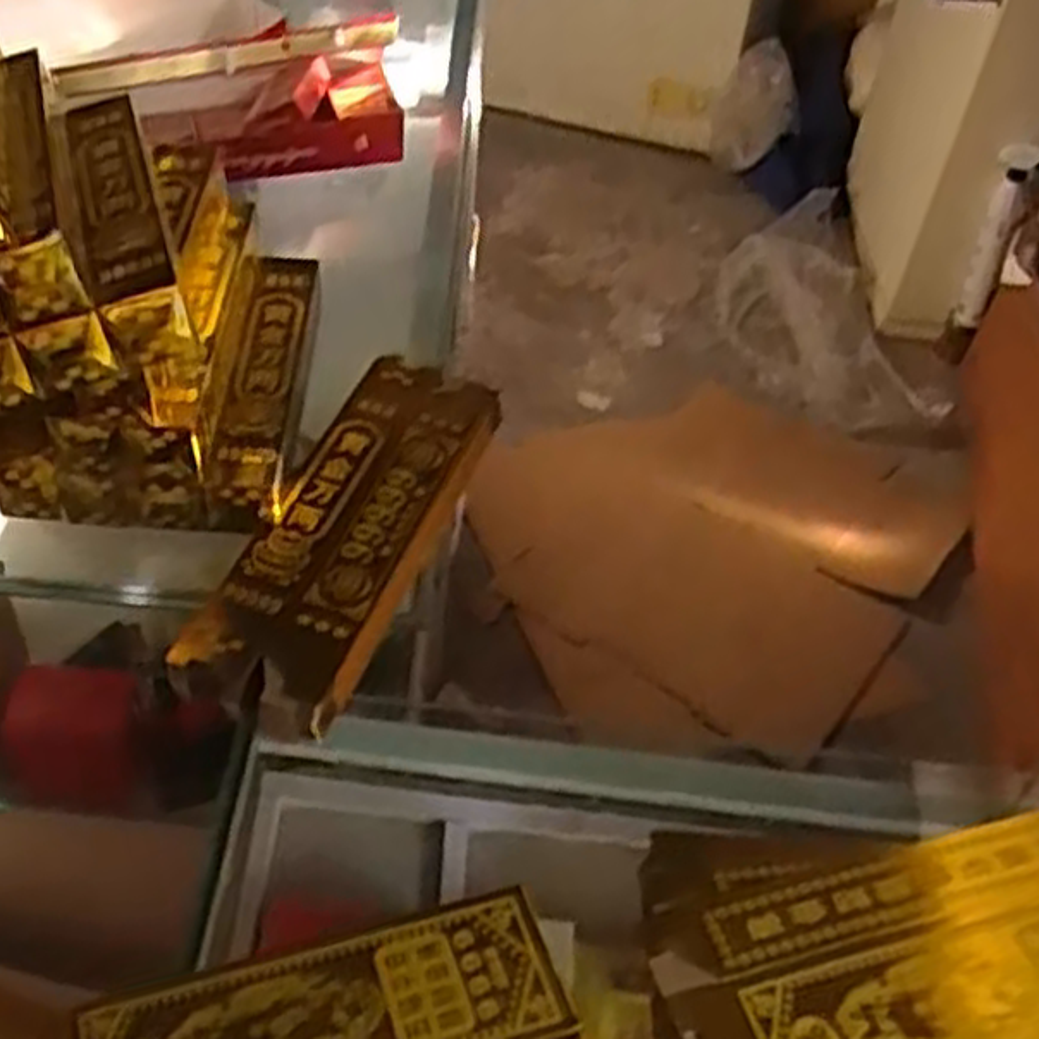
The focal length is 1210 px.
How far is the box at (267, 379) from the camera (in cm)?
77.8
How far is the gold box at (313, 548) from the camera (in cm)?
71.6
